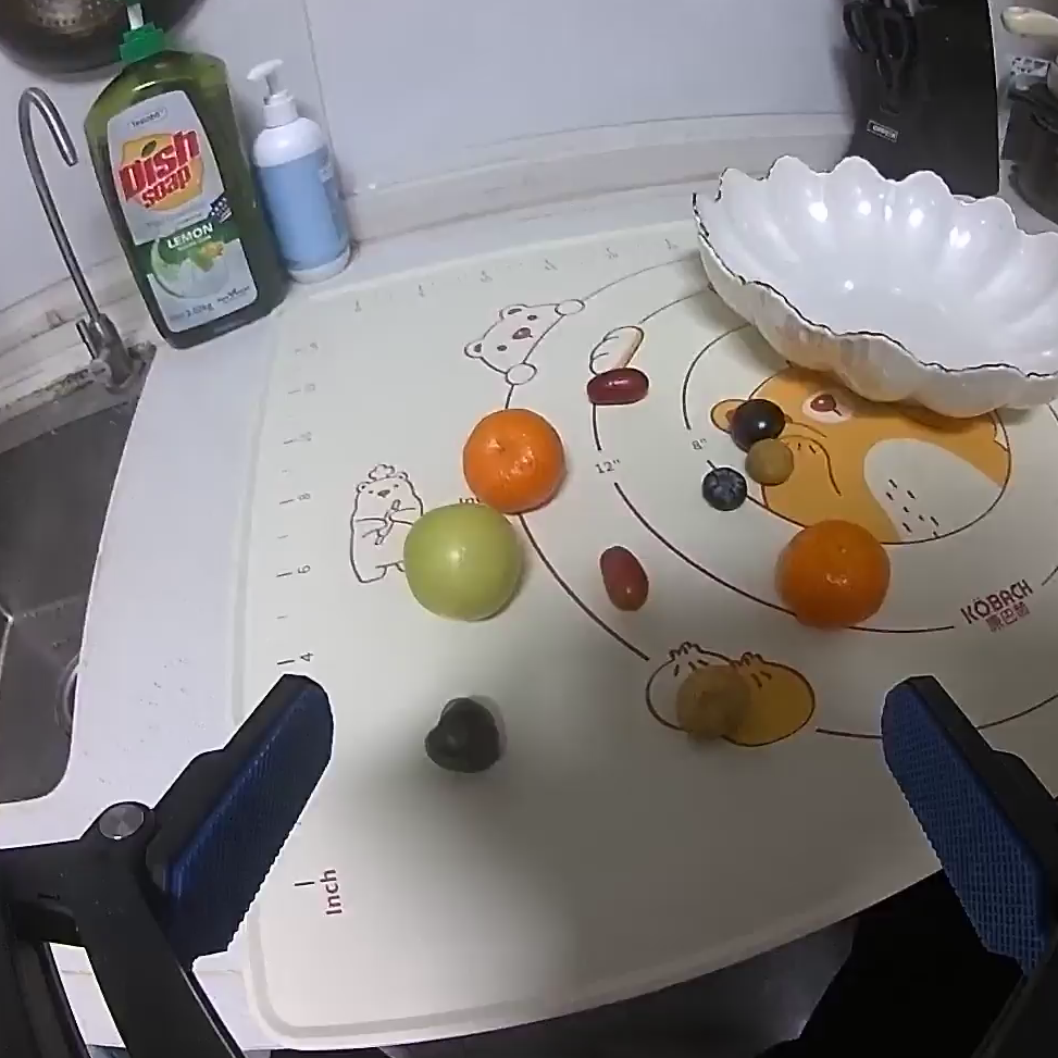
For my lab report, what is the width of the green apple (millimetres)?
Answer: 47
Please estimate how far the dish soap bottle at pixel column 164, row 136 lies from the dark round fruit at pixel column 725, row 489. (in millimetres)
Answer: 428
